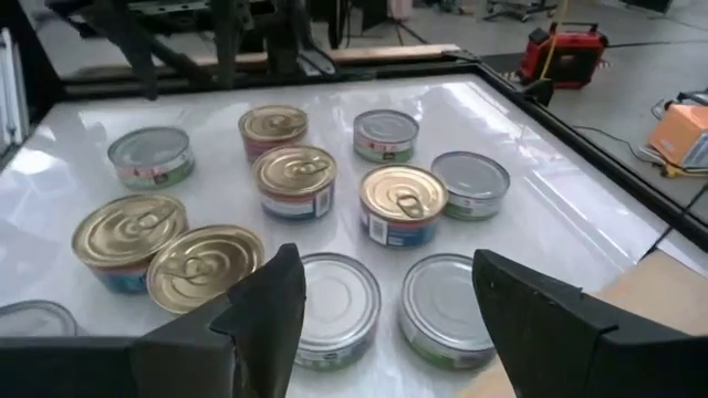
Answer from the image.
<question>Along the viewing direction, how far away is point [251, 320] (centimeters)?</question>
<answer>6.6</answer>
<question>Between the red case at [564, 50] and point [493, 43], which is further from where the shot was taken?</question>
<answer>point [493, 43]</answer>
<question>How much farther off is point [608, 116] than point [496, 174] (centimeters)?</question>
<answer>201.4</answer>
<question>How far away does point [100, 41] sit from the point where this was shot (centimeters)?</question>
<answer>74.2</answer>
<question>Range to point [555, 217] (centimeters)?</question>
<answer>39.1</answer>
